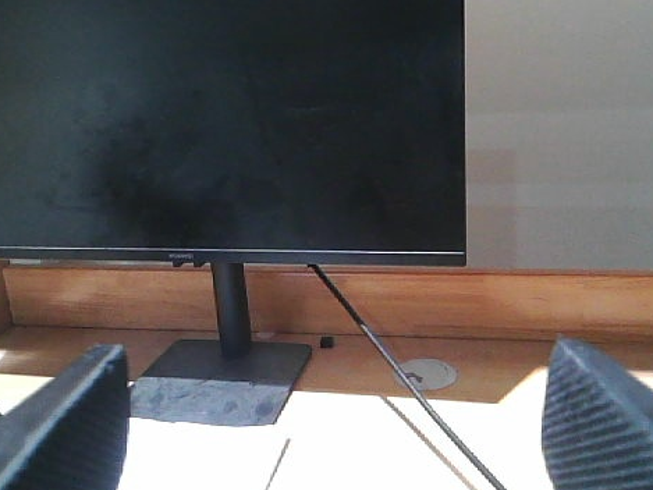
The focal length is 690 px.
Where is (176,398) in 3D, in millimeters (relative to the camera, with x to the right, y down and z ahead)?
(-154, 158, 722)

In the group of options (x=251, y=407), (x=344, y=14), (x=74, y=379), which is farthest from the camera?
(x=251, y=407)

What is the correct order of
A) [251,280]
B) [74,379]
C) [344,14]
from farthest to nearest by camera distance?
[251,280] > [344,14] > [74,379]

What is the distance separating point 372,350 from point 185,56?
39.6 centimetres

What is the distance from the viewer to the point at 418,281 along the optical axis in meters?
0.82

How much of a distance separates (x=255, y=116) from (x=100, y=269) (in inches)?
15.77

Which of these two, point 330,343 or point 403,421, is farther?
point 330,343

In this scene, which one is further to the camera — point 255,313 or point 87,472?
point 255,313

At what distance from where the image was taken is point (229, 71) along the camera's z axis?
0.61 meters

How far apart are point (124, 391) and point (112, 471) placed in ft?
0.04

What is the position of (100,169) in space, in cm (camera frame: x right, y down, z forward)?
(-21.7, -7.3, 67.1)

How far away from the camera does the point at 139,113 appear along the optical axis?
2.116 ft

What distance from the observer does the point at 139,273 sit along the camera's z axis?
899 mm

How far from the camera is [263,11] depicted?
590 millimetres

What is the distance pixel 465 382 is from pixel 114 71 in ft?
1.53

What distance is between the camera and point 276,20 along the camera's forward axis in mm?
590

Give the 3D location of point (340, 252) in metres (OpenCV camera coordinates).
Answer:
(0.013, 0.007, 0.634)

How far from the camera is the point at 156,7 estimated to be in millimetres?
613

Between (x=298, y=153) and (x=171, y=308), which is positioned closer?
(x=298, y=153)

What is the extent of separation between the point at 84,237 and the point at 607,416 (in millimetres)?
663

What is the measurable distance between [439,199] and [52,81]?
1.246ft

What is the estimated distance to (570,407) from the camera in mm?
110

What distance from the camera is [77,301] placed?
3.061ft
